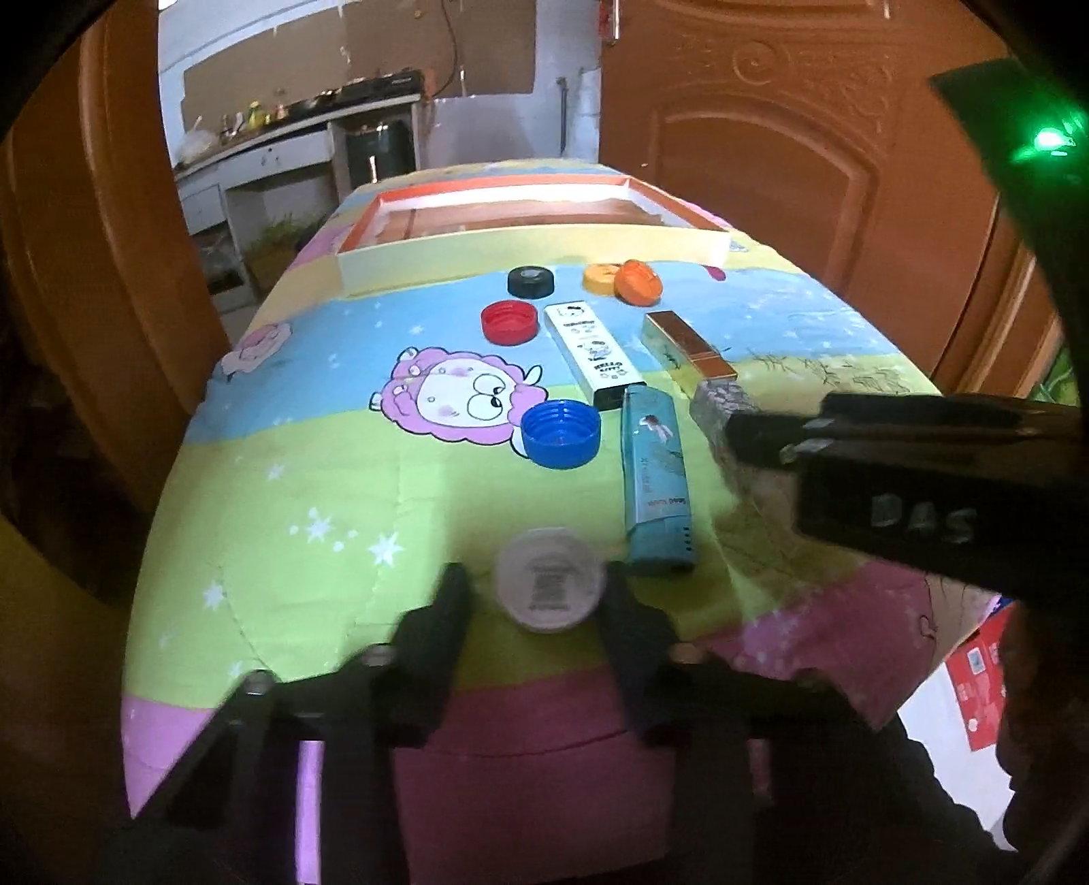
1. If both were identical tools, which would look larger to this wrist camera, the white bottle cap seen at (550, 578) or the red cap seen at (508, 324)?
the white bottle cap
2. Scanning this photo from top to bottom, which do you reach first, the blue cap seen at (561, 431) or the white bottle cap seen at (550, 578)?
the blue cap
